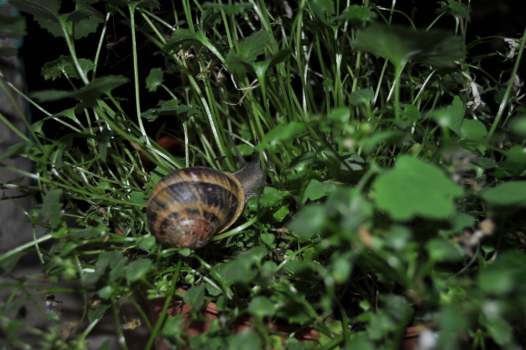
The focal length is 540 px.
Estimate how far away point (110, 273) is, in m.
0.177
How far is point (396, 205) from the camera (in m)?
0.123
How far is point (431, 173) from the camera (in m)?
0.128
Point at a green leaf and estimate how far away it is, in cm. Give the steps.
Pixel: (411, 45)
Edges: (356, 38), (464, 51)
Size in the image = sqrt((464 - 356)^2 + (51 - 38)^2) = 109 px
Physical size: about 3.1 cm
Depth = focal length * physical size / size in the image = 540 * 3.1 / 109 = 15.4 cm
